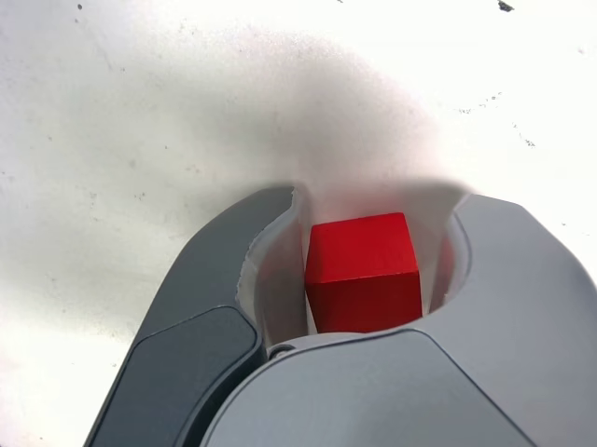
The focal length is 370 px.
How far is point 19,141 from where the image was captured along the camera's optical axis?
153 mm

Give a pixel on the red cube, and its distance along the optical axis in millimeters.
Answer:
[362, 270], 127 millimeters

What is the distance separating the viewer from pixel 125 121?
0.470 ft

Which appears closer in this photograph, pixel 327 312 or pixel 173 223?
pixel 327 312

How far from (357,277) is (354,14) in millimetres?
87

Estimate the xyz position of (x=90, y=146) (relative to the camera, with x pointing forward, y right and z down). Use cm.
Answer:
(15.1, -8.5, -3.2)

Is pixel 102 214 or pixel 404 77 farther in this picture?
pixel 102 214

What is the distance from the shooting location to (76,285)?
19.5cm

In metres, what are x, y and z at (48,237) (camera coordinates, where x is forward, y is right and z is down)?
(0.179, -0.123, 0.006)

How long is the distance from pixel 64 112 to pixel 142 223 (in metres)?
0.055

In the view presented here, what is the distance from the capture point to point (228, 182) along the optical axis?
153mm

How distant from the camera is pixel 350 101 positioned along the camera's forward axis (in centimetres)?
13.1

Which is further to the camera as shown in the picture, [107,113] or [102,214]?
[102,214]

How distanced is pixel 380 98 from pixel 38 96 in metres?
0.132

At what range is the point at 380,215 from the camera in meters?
0.152

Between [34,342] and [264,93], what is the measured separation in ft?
0.711

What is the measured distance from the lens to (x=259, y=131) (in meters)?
0.140

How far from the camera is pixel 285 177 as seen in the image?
0.490 feet
